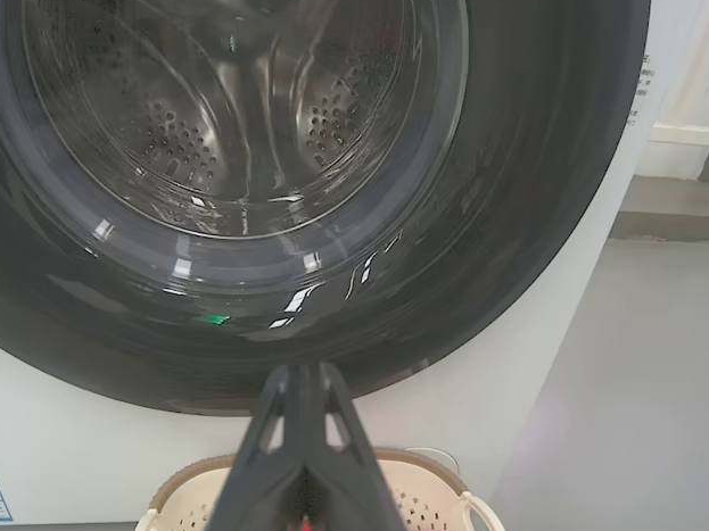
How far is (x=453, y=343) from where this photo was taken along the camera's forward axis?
1.374 feet

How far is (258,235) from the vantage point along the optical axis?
0.447 m

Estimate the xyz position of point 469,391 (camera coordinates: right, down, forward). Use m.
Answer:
(0.098, 0.108, 0.475)

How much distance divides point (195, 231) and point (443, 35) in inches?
8.73

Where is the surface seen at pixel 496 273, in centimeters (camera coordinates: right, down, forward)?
(10.0, 0.6, 40.4)

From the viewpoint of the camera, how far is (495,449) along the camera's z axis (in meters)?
0.506

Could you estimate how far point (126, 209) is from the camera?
0.401 meters

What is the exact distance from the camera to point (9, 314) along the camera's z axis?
14.17 inches

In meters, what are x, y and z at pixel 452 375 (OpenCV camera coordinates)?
(0.082, 0.093, 0.468)

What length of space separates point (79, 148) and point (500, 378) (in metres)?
0.370

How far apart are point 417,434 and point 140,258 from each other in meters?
0.285

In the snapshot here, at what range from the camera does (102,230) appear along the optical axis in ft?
1.301

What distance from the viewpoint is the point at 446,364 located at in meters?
0.463

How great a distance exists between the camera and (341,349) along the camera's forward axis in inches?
16.88

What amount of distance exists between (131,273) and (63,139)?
0.103 meters

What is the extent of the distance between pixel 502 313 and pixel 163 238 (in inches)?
10.15

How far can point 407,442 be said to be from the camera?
0.502 m
